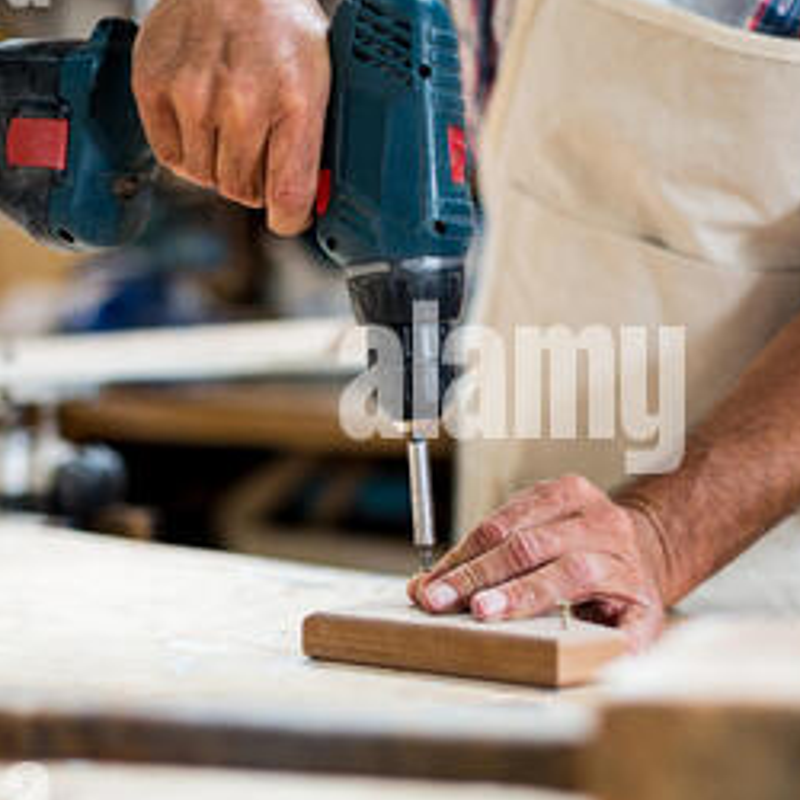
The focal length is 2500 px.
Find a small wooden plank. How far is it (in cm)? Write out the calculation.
Location: (462, 644)
Edge pixels: (302, 632), (625, 651)
Apparent size = sqrt((625 - 302)^2 + (651 - 632)^2) = 324 px
Physical size ≈ 13.1 cm
Depth = focal length * physical size / apparent size = 2500 * 13.1 / 324 = 101.1 cm
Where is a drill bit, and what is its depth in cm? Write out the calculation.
Location: (420, 500)
Edge pixels: (414, 427), (427, 568)
Apparent size = sqrt((427 - 414)^2 + (568 - 427)^2) = 142 px
Physical size ≈ 6.5 cm
Depth = focal length * physical size / apparent size = 2500 * 6.5 / 142 = 114.4 cm
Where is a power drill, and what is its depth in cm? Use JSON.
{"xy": [363, 177], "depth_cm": 109.8}
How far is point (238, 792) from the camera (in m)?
0.872
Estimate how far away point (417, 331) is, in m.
1.102
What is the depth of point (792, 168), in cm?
128.9
